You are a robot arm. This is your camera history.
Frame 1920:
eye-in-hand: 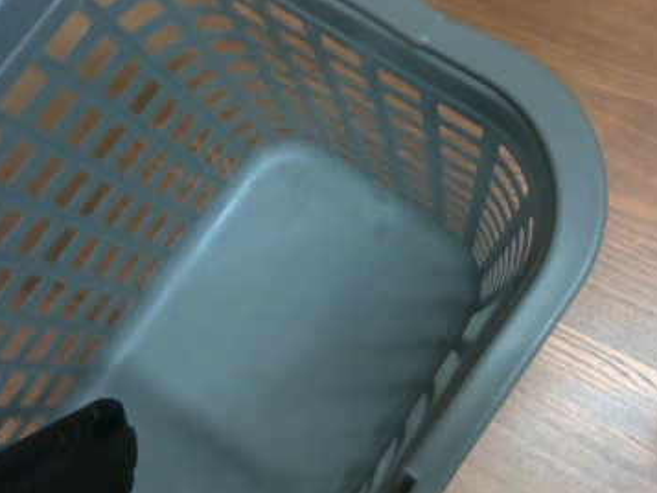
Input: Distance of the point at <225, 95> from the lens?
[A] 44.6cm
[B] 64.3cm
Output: [A] 44.6cm
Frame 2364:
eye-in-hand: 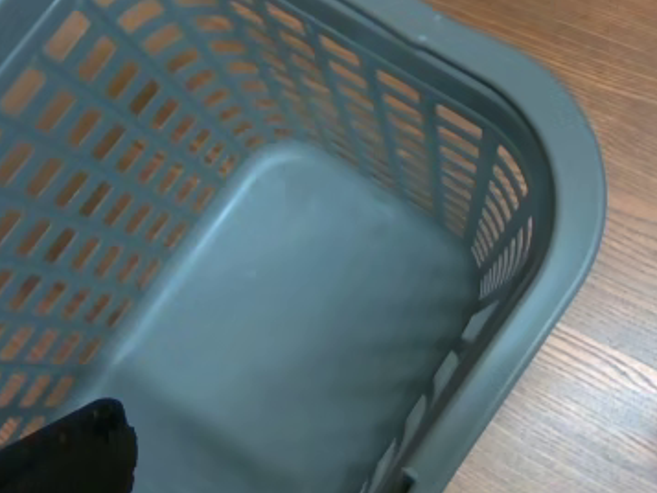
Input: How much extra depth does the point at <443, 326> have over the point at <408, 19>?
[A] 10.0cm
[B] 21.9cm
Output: [B] 21.9cm
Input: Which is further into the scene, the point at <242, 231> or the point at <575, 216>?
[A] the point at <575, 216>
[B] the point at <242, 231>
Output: [B] the point at <242, 231>
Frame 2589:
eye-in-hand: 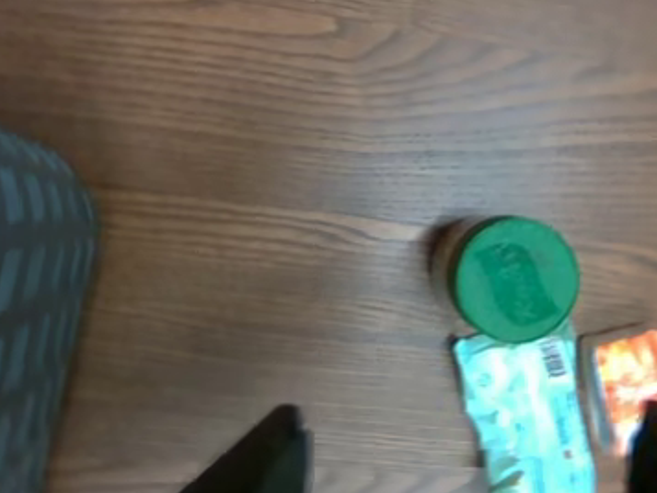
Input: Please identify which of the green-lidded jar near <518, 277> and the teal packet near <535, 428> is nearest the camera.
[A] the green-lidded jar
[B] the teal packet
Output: [A] the green-lidded jar
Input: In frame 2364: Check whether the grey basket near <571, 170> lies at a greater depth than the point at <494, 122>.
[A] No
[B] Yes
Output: [A] No
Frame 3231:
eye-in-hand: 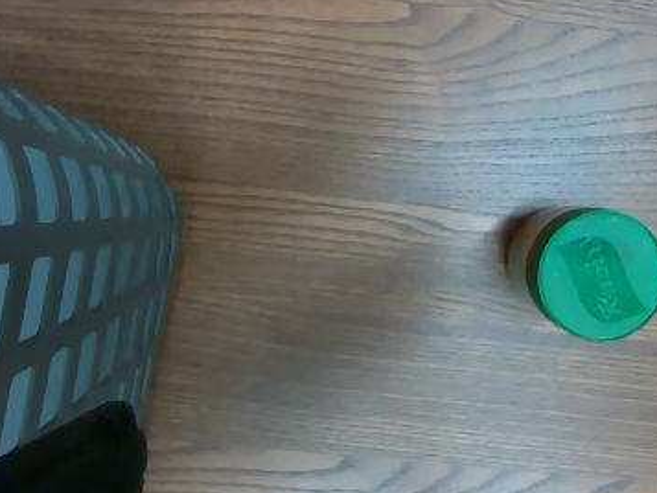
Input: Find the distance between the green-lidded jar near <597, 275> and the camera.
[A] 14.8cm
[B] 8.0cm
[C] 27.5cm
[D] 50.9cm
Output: [C] 27.5cm
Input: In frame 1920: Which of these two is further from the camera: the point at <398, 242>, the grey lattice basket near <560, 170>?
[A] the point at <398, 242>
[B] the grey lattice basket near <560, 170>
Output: [A] the point at <398, 242>
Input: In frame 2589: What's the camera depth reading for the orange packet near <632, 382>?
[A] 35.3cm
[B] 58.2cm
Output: [A] 35.3cm
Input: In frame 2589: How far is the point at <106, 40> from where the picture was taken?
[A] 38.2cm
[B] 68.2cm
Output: [A] 38.2cm
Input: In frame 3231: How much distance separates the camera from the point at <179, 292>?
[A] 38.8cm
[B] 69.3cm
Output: [A] 38.8cm
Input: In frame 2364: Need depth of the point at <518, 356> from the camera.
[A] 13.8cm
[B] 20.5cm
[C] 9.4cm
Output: [B] 20.5cm
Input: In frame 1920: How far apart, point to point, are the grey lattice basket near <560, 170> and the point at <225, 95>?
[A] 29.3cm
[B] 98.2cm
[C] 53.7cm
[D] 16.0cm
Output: [A] 29.3cm
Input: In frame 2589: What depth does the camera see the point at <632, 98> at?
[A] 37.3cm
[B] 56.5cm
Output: [A] 37.3cm
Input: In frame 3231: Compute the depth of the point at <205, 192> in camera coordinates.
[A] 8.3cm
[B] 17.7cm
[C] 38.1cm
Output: [C] 38.1cm
